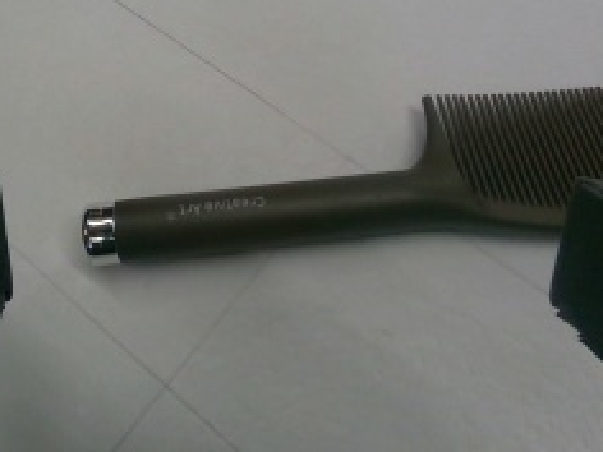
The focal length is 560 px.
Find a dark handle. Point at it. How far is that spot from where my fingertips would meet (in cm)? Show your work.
Where the fingertips would meet: pixel (270, 197), depth ~ 11.2 cm
Dark handle: pixel (364, 205), depth ~ 16.6 cm
Ahead = object depth - fingertip depth = 16.6 - 11.2 = 5.4 cm
Right of the fingertips ~ 3.2 cm
Down from the fingertips ~ 0.6 cm
Distance = sqrt(ahead**2 + right**2 + down**2) = sqrt(5.4**2 + 3.2**2 + 0.6**2) = 6.3 cm
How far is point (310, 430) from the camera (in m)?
0.158
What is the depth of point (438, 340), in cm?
16.4
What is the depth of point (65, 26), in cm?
21.2
